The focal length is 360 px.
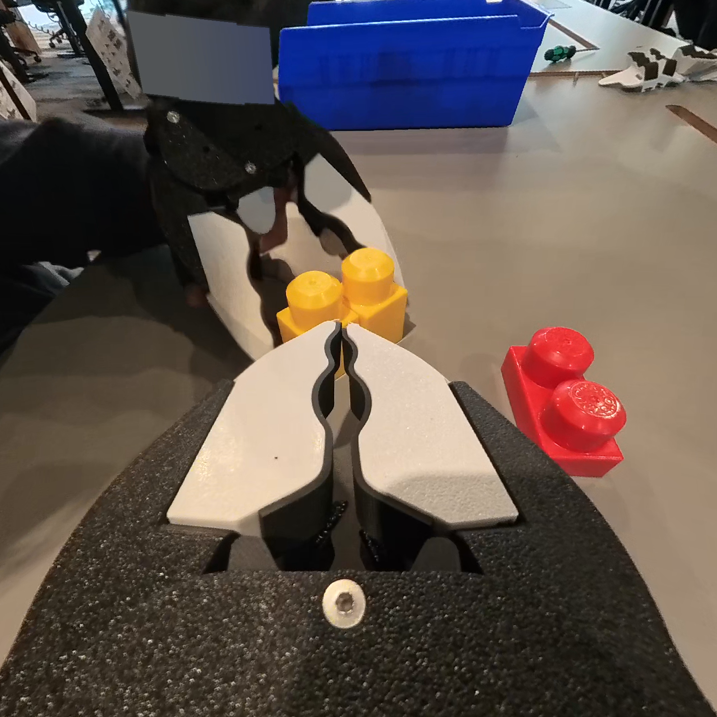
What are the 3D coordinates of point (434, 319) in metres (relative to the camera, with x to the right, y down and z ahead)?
(0.048, -0.025, 0.237)

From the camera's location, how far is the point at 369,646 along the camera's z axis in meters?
0.045

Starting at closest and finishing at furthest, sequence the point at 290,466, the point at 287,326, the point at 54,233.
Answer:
the point at 290,466 → the point at 287,326 → the point at 54,233

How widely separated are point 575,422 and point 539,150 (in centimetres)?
37.8

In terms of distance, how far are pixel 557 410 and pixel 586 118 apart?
1.613 ft

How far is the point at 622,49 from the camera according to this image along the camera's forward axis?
68.4cm

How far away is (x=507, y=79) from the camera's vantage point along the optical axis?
41.0 centimetres

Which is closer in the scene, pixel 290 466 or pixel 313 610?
pixel 313 610

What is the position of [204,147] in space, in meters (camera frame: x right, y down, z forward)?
(-0.079, -0.107, 0.179)

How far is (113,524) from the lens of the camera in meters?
0.060

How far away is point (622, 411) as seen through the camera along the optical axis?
147 mm

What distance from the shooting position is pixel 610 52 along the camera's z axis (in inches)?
26.17

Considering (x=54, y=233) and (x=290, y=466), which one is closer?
(x=290, y=466)

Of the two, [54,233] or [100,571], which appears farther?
[54,233]

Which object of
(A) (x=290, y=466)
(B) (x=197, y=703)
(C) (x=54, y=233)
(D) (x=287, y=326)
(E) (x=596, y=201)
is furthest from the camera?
(E) (x=596, y=201)

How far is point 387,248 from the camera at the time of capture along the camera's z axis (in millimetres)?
215

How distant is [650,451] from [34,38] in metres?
6.244

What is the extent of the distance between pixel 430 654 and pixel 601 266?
29.7 cm

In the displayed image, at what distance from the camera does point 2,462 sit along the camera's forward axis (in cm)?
17.5

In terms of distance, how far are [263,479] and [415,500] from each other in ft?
0.094

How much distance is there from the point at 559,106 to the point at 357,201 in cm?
46.6

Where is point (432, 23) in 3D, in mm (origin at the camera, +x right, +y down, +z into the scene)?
(74, -344, 372)

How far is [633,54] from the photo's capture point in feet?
1.775
